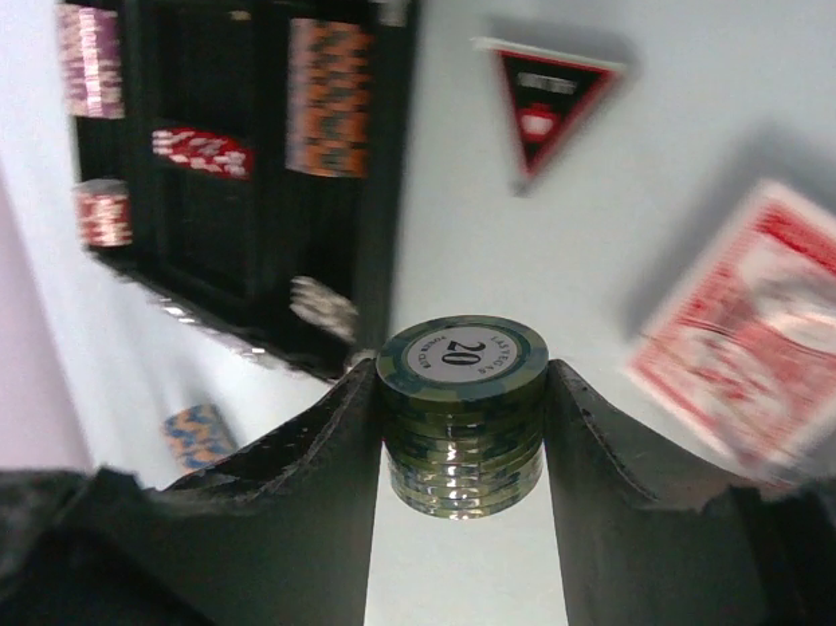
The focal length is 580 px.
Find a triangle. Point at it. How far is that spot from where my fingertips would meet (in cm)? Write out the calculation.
Where the fingertips would meet: at (463, 374), depth ≈ 14.9 cm
Triangle: at (558, 83), depth ≈ 23.2 cm
Forward = object depth - fingertip depth = 23.2 - 14.9 = 8.3 cm
Right of the fingertips ≈ 3.8 cm
Down from the fingertips ≈ -10.7 cm
Straight-line distance = sqrt(forward^2 + right^2 + down^2) = sqrt(8.3^2 + 3.8^2 + (-10.7)^2) = 14.1 cm
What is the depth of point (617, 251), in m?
0.239
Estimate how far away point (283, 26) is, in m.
0.306
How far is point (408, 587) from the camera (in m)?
0.364
